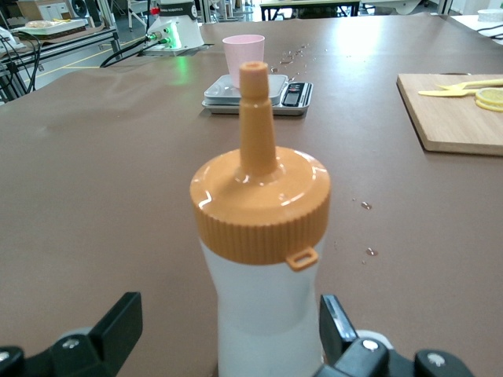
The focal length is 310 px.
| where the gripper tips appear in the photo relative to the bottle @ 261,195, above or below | below |
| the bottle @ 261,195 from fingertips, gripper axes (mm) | right 13, up 65 and back 56 |
